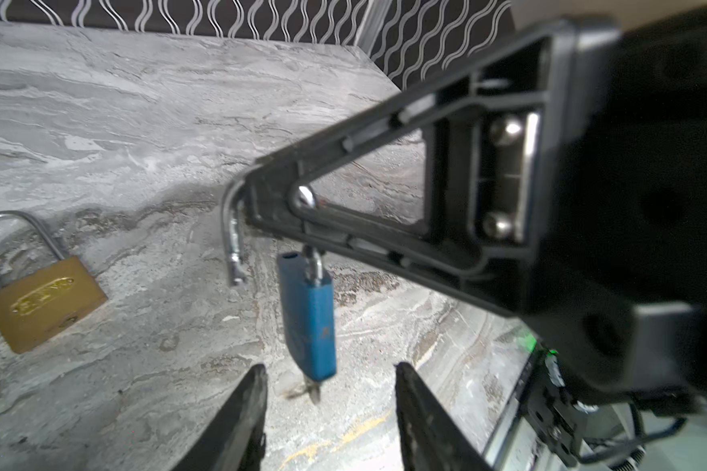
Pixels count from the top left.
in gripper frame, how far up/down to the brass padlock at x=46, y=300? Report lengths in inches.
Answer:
down by 2.0 in
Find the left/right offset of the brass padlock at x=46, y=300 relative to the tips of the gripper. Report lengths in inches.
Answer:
left by 8.4 in
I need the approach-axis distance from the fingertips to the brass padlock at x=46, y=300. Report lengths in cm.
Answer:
9.9 cm
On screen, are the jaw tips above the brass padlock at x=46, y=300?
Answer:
no
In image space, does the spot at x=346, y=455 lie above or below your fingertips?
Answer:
below
